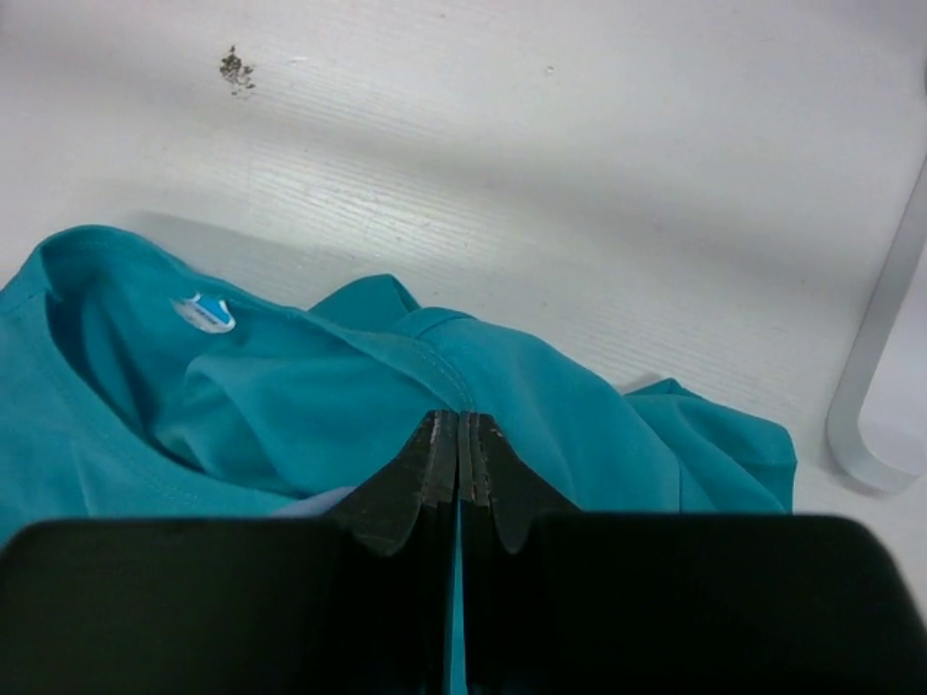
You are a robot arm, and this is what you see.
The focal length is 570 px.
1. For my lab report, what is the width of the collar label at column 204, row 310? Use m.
0.015 metres or so.
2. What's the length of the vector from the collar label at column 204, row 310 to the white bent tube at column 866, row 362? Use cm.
roughly 27.6 centimetres
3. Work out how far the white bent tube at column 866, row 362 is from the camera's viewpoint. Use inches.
It's about 9.3 inches away.
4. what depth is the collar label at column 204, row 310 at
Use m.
0.234 metres, roughly.
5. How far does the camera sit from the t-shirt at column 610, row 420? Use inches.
Close to 8.8 inches.
